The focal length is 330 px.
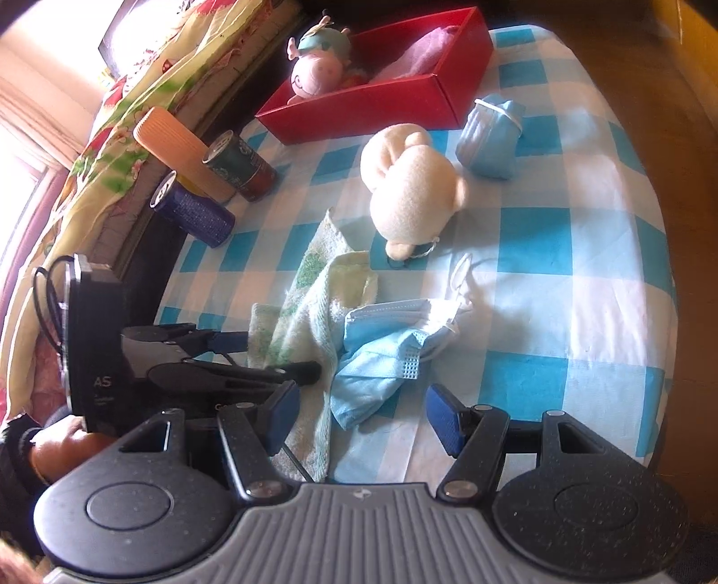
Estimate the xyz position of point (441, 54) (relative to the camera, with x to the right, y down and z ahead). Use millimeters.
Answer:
(91, -296, 290)

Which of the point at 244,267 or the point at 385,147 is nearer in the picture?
the point at 385,147

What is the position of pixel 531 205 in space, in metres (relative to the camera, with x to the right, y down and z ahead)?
(0.130, -0.082, 0.225)

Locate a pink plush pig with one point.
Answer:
(318,67)

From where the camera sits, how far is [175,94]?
46.2 cm

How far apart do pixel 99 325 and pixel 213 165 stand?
28.6cm

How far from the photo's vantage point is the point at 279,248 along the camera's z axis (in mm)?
354

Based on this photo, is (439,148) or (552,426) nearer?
(552,426)

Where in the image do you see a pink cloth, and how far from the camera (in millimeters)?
(426, 49), 299 millimeters

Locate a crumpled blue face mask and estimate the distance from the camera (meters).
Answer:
(382, 354), 0.218 meters

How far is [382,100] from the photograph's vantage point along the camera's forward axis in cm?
29.1

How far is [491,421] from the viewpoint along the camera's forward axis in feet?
0.277

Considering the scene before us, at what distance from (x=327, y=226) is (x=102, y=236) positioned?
1.407ft

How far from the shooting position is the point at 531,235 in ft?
0.716

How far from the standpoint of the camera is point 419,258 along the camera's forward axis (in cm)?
26.0

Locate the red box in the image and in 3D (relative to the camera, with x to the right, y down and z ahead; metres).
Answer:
[386, 103], at (0.025, -0.214, 0.293)

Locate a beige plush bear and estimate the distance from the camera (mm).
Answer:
(413, 188), 219 mm

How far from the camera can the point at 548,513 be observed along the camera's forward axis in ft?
0.147

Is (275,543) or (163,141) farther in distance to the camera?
(163,141)

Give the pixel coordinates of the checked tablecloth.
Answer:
(560, 278)

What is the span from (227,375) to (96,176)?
0.533 metres

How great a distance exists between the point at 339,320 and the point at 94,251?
478mm

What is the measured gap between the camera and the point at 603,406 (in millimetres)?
157
